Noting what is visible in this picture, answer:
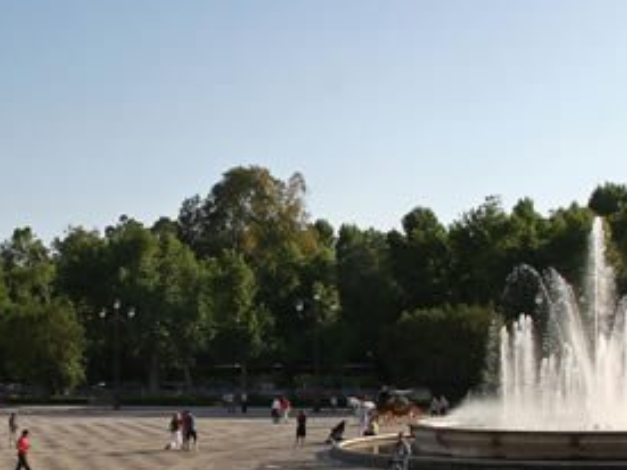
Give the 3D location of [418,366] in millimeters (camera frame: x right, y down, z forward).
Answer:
(6052, 7660, 69774)

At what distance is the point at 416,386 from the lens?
2949 inches

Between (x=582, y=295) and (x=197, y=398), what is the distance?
25047mm

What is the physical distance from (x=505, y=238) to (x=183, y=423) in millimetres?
41007

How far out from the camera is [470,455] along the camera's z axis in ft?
108

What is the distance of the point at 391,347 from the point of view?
74286mm

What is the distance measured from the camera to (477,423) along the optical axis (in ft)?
132

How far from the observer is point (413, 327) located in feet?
227

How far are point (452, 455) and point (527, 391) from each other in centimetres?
1192

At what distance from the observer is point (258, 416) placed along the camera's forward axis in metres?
63.7

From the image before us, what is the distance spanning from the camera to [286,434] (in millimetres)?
48222

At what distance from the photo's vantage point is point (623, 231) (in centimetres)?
7904

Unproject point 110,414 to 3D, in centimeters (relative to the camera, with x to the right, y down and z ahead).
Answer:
(-1151, 1016, 6708)

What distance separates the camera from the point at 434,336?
6791 centimetres

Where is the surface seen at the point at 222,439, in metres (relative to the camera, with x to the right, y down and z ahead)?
(-3.56, 7.97, 46.25)
